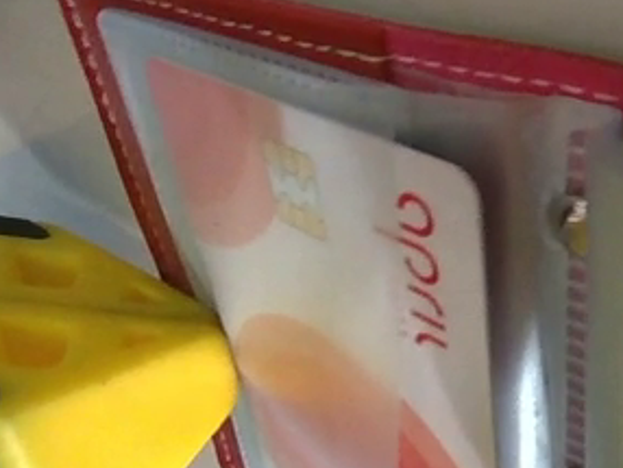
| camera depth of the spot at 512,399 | 95 mm. |
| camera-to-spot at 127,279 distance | 144 mm. |
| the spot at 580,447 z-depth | 92 mm. |
